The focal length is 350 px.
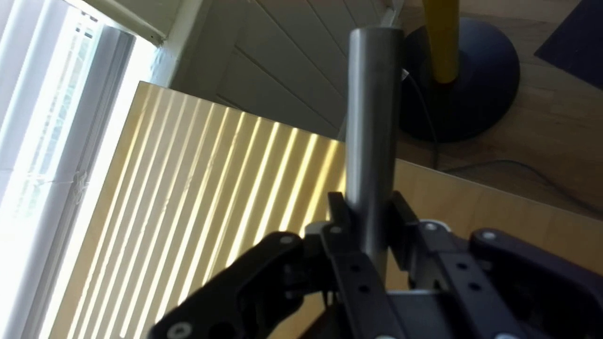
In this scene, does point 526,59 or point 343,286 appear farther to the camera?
point 526,59

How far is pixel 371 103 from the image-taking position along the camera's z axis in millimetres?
135

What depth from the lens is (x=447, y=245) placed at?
0.116 meters

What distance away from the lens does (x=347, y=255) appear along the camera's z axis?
10.4 cm

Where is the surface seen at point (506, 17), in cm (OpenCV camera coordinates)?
(54.8, -41.9, 93.6)

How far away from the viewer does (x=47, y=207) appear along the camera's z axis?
0.372 metres

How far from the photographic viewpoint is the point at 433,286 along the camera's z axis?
10.4 centimetres

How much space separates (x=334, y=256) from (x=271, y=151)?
0.198m

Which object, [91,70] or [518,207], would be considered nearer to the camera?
[518,207]

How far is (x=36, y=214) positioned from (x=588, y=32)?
1.154 metres

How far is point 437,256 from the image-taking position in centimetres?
10.2

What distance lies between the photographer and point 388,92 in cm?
13.4

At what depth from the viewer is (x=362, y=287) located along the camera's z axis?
3.52 inches

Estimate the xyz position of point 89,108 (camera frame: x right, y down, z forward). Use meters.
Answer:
(-0.236, -0.070, 0.381)

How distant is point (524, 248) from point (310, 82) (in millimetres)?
705

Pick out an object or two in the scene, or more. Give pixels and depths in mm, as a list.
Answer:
- metal handle (375, 103): 135 mm

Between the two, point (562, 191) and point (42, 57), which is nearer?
point (42, 57)

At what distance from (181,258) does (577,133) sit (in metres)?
0.934
